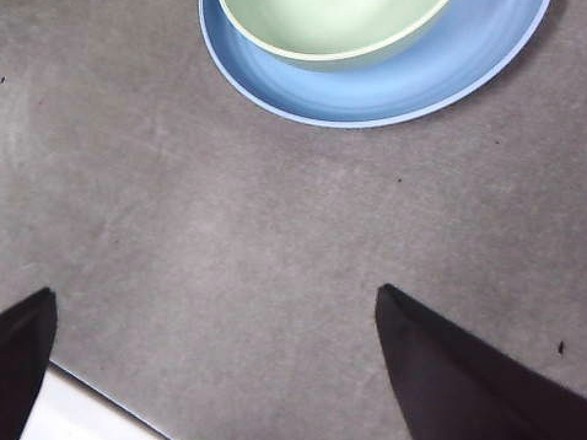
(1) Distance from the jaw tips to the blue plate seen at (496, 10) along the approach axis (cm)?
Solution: Projected onto the approach axis, the distance from the fingertips to the blue plate comes to 21.5 centimetres.
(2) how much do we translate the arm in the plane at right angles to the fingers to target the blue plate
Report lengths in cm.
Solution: To aim the arm at the blue plate, jog it 15.5 centimetres right and 4.4 centimetres up.
